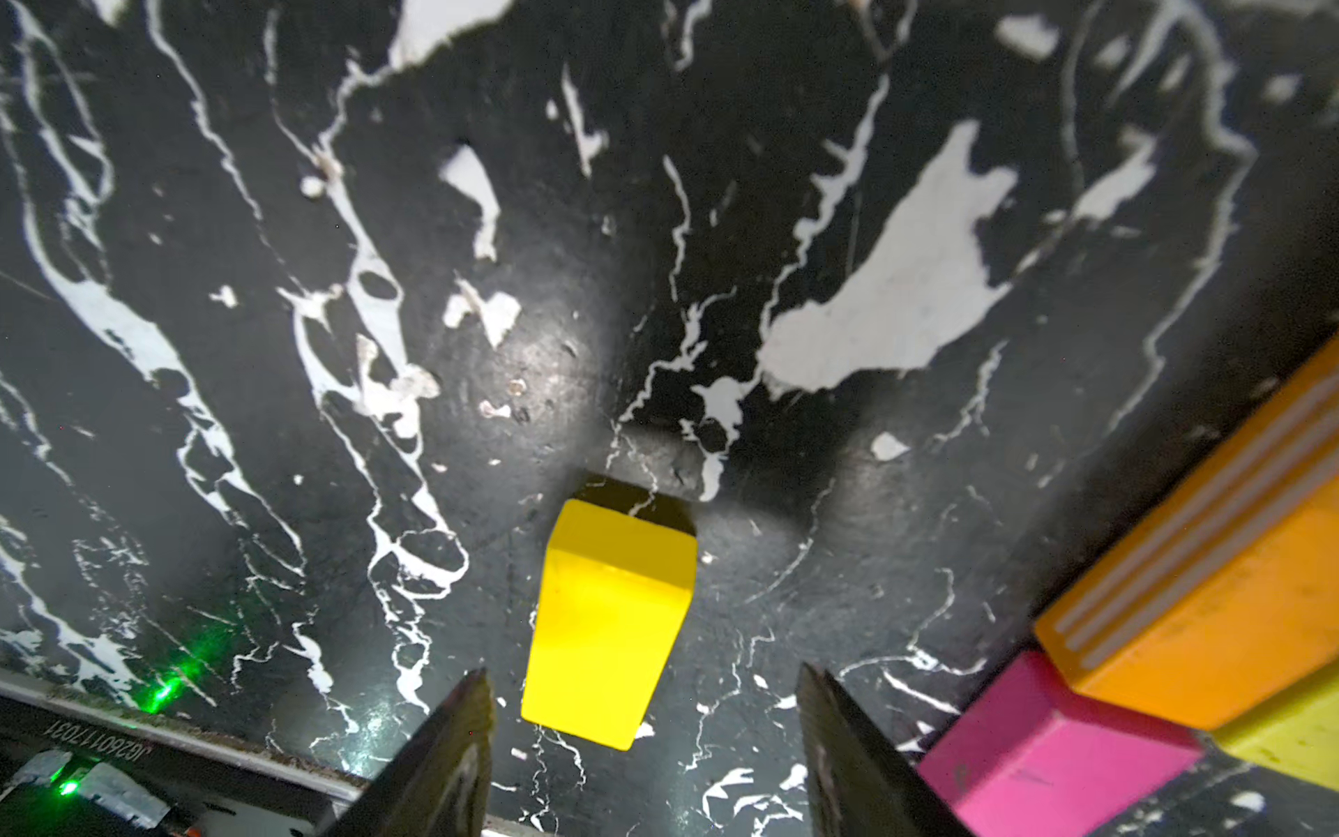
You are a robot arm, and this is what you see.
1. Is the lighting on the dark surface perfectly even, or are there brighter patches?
There are brighter patches where light reflects off the surface.
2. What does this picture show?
A yellow block sits on a black, white-veined surface just beyond two dark gripper fingers, with orange, pink and yellow-green blocks at the right and a glowing green light at the lower left.
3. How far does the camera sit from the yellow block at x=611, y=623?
0.098 m.
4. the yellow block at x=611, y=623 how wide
0.029 m.
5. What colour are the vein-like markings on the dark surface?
The markings are white.
